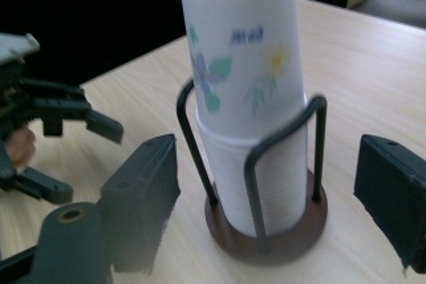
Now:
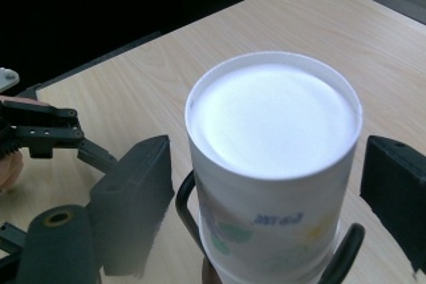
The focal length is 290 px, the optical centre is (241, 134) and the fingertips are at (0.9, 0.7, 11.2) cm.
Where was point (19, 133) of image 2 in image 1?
[35, 103]
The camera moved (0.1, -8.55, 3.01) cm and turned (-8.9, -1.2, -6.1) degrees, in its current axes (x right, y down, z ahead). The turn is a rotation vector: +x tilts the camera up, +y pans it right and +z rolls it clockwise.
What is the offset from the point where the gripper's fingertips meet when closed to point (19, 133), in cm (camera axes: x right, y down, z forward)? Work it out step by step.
Match in image 1: (35, 103)
Lens distortion: small
Corrected for the turn = (35, 103) rotated by (8.9, 1.2, 6.1) degrees = (44, 35)
Disparity in y = 35 - 133 = -98 px
Pixels from centre = 35 - 134 = -99 px
Depth = (focal length * move down - pixels from centre * move ahead) / disparity = (290 * (-8.55) - (-99) * 3.01) / (-98) = (-2479.5 - (-297.99)) / (-98) = -2181.51 / (-98) = 22.3 cm
Right of the camera: about -17.3 cm
Down from the camera: about -0.1 cm
Offset = (right, down, depth) - fingertips = (-17.3, -0.1, 22.3) - (0.9, 0.7, 11.2) = (-18.2, -0.8, 11.1) cm
Between the fingers? no
